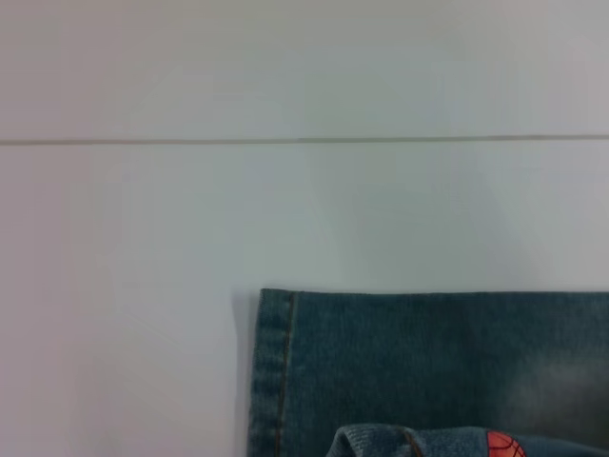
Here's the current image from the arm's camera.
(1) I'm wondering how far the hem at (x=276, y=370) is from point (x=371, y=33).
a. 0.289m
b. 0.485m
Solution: a
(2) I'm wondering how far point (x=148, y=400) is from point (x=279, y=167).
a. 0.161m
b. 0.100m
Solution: a
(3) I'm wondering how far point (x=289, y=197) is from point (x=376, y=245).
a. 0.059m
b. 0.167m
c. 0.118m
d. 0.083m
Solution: a
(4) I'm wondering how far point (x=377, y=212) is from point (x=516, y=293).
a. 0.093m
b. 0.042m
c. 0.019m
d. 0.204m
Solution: a
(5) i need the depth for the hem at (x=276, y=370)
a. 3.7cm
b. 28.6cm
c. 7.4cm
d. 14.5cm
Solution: b
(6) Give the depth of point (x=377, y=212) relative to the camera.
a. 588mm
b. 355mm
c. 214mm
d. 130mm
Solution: b
